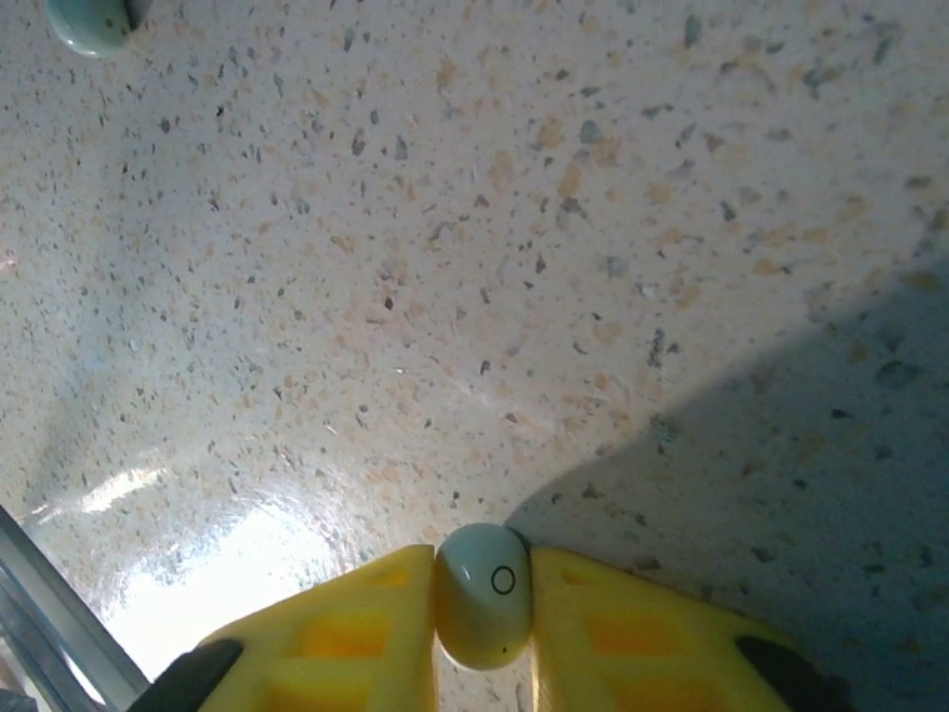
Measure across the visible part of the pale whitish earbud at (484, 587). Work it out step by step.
Physical size ≈ 2.1 cm
Edges: (484, 524), (484, 669)
Size in pixels = 669 − 524 = 145 px
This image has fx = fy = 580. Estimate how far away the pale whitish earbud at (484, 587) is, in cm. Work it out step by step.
Distance from the camera = focal length × physical size ÷ size in pixels = 580 × 2.1 ÷ 145 = 8.4 cm
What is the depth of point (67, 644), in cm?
25.6
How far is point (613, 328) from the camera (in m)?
0.08
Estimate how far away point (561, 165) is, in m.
0.08
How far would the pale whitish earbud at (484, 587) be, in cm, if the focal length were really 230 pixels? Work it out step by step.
Distance from the camera = focal length × physical size ÷ size in pixels = 230 × 2.1 ÷ 145 = 3.3 cm
